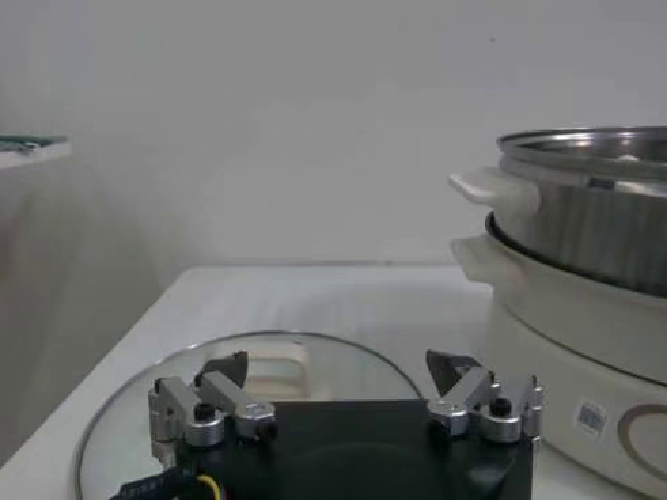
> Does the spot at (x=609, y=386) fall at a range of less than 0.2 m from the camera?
No
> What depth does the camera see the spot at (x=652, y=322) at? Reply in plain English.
The camera sees the spot at (x=652, y=322) at a depth of 0.263 m.
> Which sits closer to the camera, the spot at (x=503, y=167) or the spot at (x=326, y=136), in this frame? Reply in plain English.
Between the spot at (x=503, y=167) and the spot at (x=326, y=136), the one more in the foreground is the spot at (x=503, y=167).
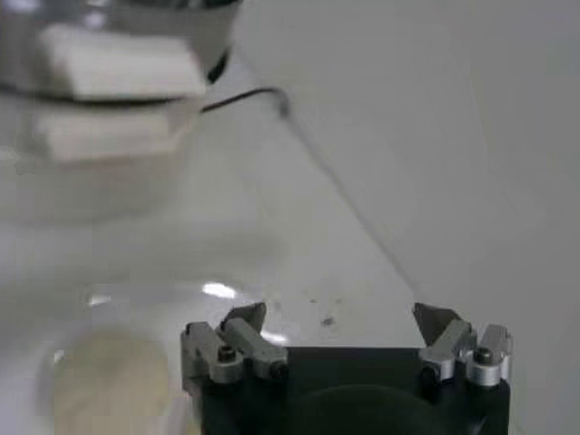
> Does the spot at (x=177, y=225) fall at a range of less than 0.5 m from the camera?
Yes
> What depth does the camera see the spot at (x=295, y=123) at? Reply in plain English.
The camera sees the spot at (x=295, y=123) at a depth of 0.549 m.
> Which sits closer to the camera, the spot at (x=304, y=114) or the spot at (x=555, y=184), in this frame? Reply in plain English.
Between the spot at (x=304, y=114) and the spot at (x=555, y=184), the one more in the foreground is the spot at (x=555, y=184).
